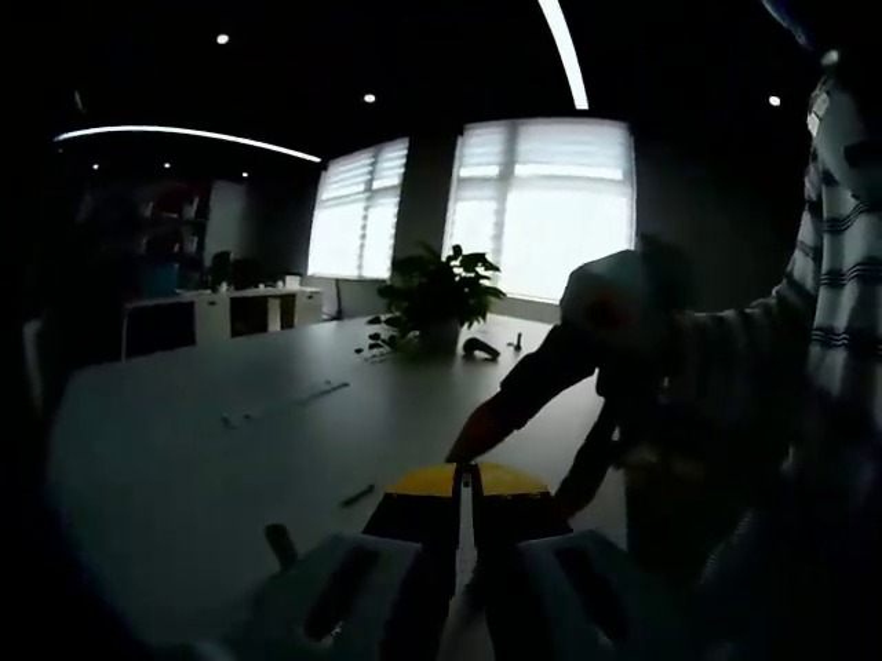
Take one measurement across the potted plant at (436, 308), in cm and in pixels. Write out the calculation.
True span ≈ 31.8 cm
Edges: (436, 251), (436, 347)
Span in the image = 347 - 251 = 96 px
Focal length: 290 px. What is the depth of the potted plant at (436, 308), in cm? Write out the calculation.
Depth = focal length · true span / span in the image = 290 · 31.8 / 96 = 96.1 cm
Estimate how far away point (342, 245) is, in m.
3.518
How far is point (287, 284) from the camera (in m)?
3.233
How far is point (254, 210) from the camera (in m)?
3.952
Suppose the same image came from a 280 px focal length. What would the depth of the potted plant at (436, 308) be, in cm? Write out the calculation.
Depth = focal length · true span / span in the image = 280 · 31.8 / 96 = 92.8 cm
